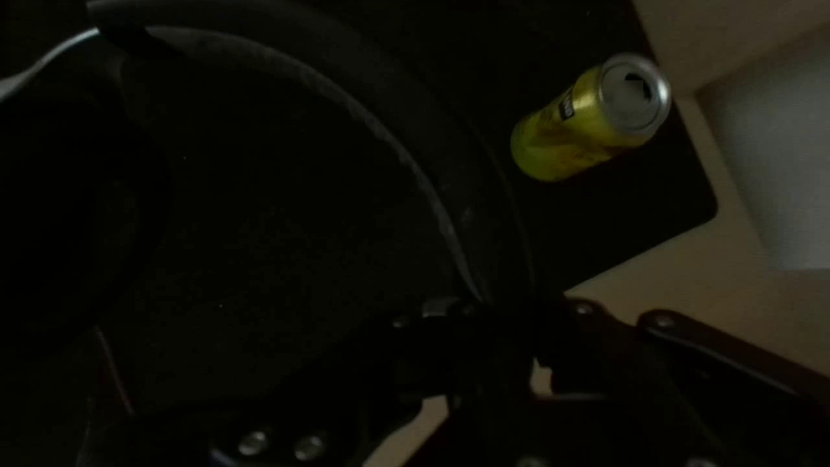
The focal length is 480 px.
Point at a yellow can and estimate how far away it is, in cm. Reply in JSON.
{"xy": [590, 120], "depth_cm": 32.0}
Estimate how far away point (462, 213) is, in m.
0.128
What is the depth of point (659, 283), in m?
0.447
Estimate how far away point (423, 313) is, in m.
0.129
